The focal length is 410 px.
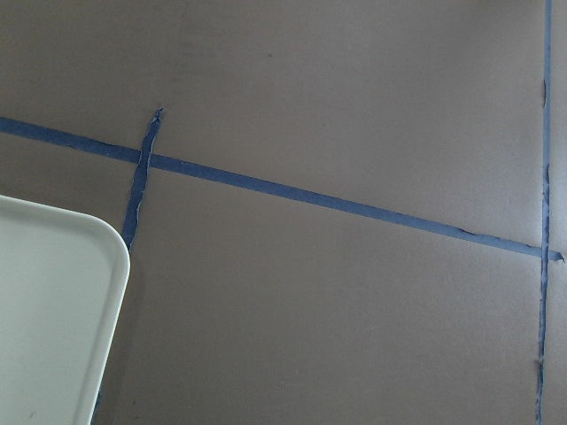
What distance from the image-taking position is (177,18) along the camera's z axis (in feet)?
1.04

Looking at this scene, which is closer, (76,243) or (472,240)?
(76,243)

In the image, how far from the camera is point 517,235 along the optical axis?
0.42 meters

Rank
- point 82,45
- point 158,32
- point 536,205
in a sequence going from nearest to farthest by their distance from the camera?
point 82,45, point 158,32, point 536,205

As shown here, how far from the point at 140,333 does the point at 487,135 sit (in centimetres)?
37.2

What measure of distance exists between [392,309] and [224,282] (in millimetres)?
148

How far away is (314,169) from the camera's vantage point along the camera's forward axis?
344mm

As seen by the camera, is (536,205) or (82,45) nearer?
(82,45)

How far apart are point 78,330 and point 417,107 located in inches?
13.30

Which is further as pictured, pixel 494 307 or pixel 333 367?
pixel 494 307

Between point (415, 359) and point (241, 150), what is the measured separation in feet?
0.76

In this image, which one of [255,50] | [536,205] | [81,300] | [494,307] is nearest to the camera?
[81,300]

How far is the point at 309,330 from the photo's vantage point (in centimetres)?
32.5

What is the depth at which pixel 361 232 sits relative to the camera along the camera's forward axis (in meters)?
0.35

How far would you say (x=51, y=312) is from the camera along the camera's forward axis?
0.855ft

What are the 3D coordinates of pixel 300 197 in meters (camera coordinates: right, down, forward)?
(0.014, -0.014, 0.336)

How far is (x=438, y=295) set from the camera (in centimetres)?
37.3

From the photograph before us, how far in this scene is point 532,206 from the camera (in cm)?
43.0

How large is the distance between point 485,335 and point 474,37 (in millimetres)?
302

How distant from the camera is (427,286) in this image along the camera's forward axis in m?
0.37

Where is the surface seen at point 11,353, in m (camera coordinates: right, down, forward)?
(-0.167, 0.085, 0.250)

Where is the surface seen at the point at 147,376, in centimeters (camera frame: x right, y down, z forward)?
(-9.2, 11.0, 27.9)

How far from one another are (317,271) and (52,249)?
0.19 m
